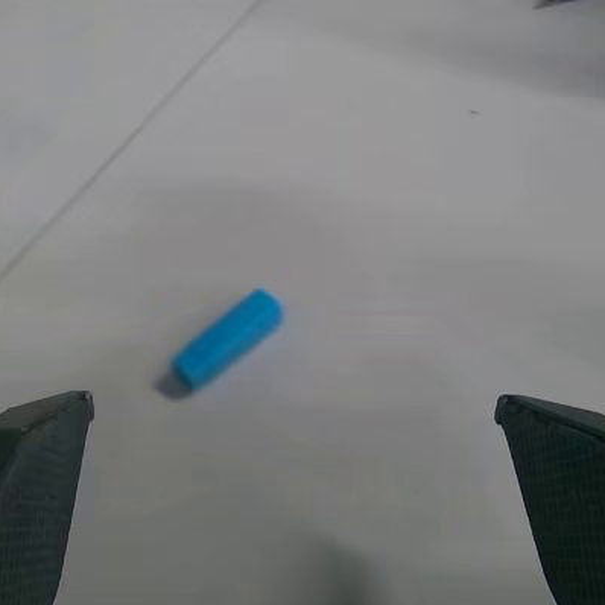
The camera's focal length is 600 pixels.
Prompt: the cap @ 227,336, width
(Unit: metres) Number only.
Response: 0.012

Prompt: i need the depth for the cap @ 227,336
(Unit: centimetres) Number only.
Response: 15.4

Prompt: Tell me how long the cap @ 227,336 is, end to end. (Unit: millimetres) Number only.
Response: 33

